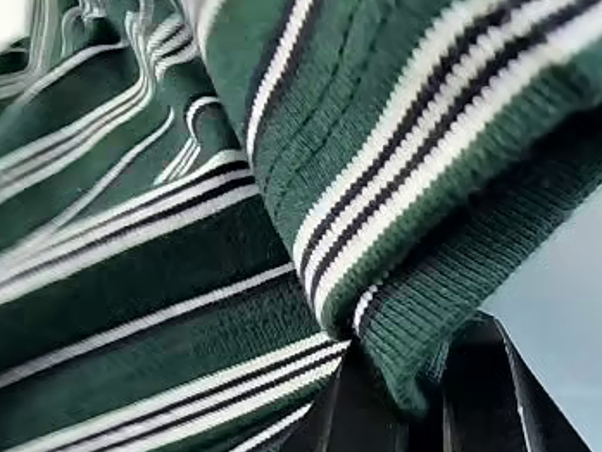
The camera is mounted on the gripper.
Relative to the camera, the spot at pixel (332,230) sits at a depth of 2.8 inches.
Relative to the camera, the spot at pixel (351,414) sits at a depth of 2.3 inches.
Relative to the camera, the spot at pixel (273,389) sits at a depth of 3.8 inches.
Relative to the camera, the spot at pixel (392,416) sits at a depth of 2.3 inches.
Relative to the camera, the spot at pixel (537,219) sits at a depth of 2.3 inches.
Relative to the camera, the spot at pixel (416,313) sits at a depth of 2.5 inches.
